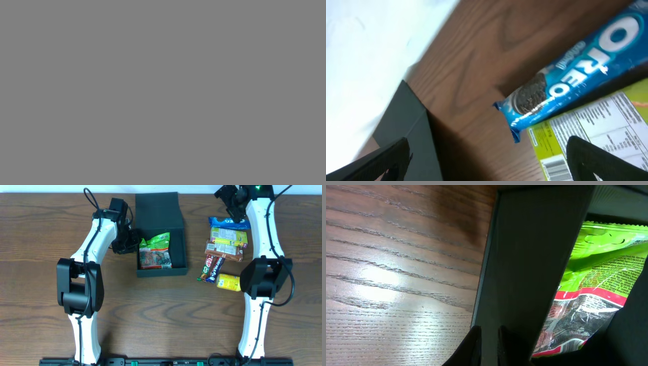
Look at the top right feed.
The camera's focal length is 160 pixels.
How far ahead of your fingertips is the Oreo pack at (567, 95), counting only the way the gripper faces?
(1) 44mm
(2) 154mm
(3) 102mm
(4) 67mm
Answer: 4
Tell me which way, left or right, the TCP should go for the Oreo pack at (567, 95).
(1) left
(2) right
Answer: 2
